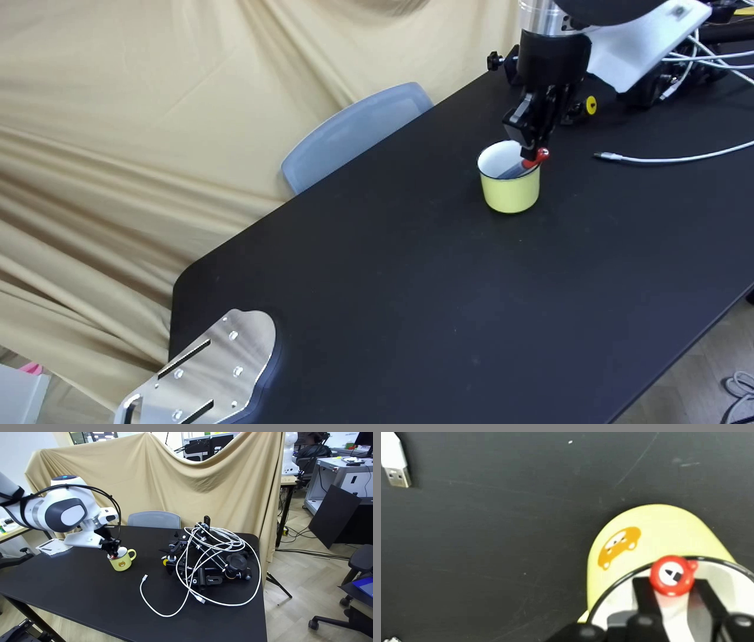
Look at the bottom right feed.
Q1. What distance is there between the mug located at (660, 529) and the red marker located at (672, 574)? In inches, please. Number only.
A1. 2.2

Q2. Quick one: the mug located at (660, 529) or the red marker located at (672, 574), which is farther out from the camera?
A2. mug

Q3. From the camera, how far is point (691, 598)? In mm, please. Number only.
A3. 163

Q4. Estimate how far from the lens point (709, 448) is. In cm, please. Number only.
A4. 23.9

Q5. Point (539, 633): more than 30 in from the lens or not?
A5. No.

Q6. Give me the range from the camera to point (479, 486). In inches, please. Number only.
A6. 9.9

